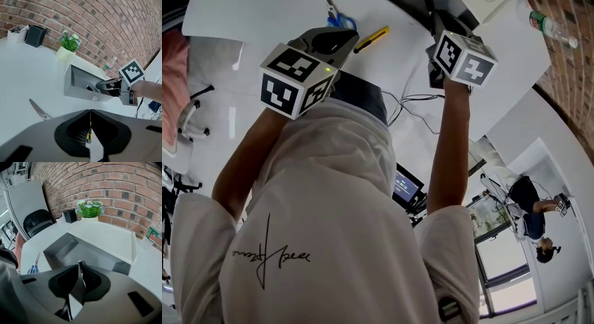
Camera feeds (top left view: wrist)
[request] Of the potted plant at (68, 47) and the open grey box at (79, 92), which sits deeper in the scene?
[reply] The potted plant
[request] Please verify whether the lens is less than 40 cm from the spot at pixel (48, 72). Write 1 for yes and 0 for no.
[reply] 1
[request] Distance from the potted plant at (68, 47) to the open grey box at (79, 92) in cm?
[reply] 30.2 cm
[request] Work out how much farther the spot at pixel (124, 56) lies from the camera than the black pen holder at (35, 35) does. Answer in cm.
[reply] 33.9 cm
